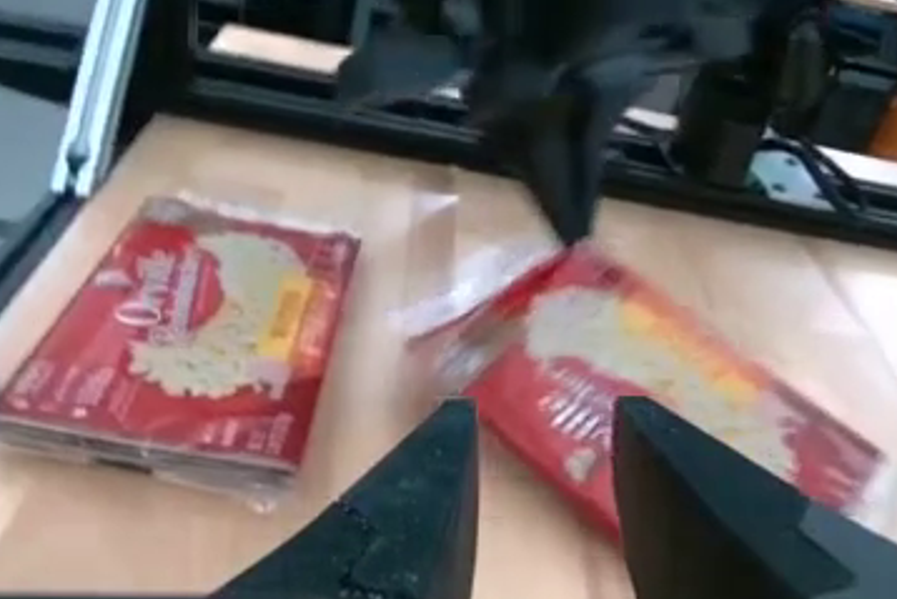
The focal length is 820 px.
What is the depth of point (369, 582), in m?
0.06
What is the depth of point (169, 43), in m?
0.46
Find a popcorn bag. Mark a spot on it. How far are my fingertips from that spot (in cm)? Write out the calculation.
Where the fingertips would meet: at (543, 427), depth ≈ 10.9 cm
Popcorn bag: at (166, 384), depth ≈ 27.7 cm
Ahead = object depth − fingertip depth = 27.7 − 10.9 = 16.8 cm
Right of the fingertips ≈ -11.2 cm
Down from the fingertips ≈ 1.4 cm
Straight-line distance = √(ahead² + right² + down²) = √(16.8² + (-11.2)² + 1.4²) = 20.2 cm
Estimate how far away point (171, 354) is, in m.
0.29
